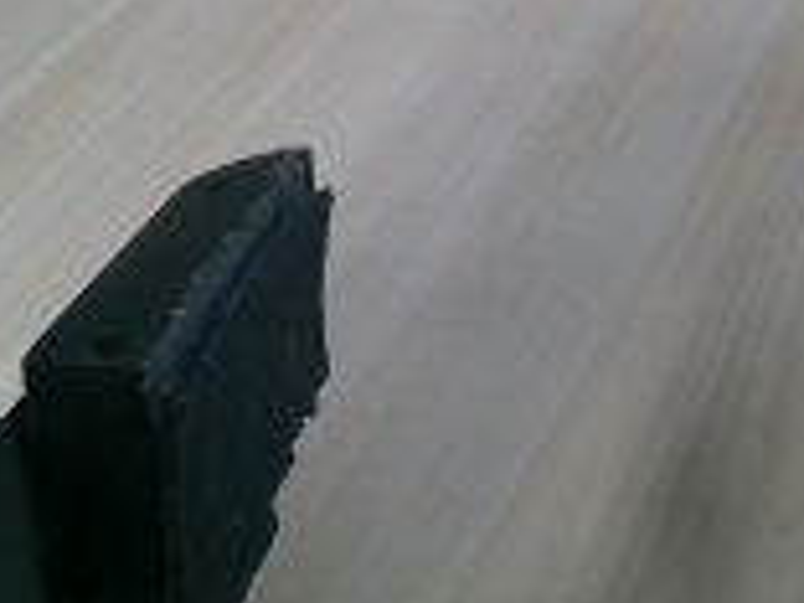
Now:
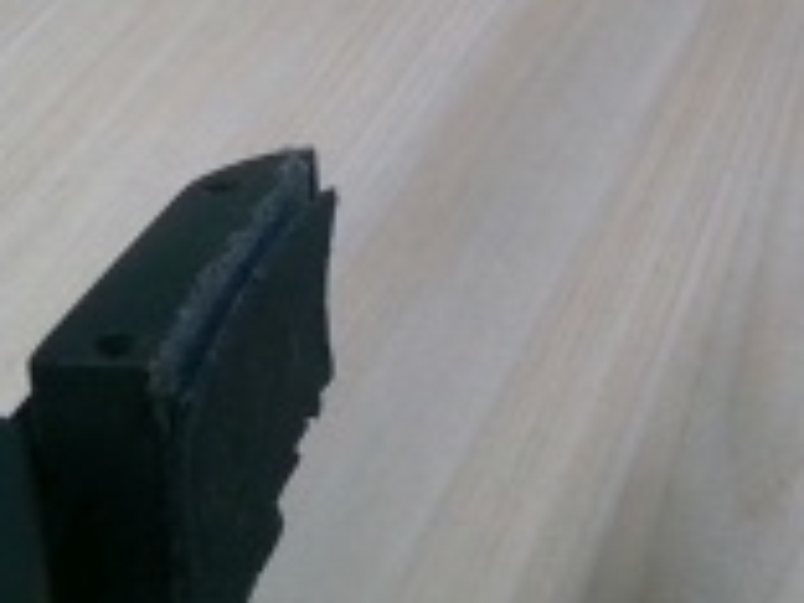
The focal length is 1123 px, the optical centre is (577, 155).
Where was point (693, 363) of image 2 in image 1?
[733, 398]
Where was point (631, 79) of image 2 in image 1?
[679, 145]
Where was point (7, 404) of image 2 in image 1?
hidden
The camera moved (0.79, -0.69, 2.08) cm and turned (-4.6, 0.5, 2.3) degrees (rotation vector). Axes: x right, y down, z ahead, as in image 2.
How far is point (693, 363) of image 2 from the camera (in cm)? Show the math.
In image 1: (733, 398)
Lens distortion: small
With the camera's turn undone = (733, 398) rotated by (4.6, -0.5, -2.3) degrees = (729, 299)
Disparity in y = 299 - 363 = -64 px
Pixels from centre = 299 - 155 = 144 px
Depth = (focal length * move down - pixels from centre * move ahead) / disparity = (1123 * (-0.69) - 144 * 2.08) / (-64) = (-774.87 - 299.52) / (-64) = -1074.39 / (-64) = 16.8 cm
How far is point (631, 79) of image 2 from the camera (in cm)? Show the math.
In image 1: (679, 145)
Lens distortion: small
With the camera's turn undone = (679, 145) rotated by (4.6, -0.5, -2.3) degrees = (667, 51)
Disparity in x = 667 - 631 = 36 px
Pixels from centre = 667 - 577 = 90 px
Depth = (focal length * move right - pixels from centre * move ahead) / disparity = (1123 * 0.79 - 90 * 2.08) / 36 = (887.17 - 187.2) / 36 = 699.97 / 36 = 19.4 cm
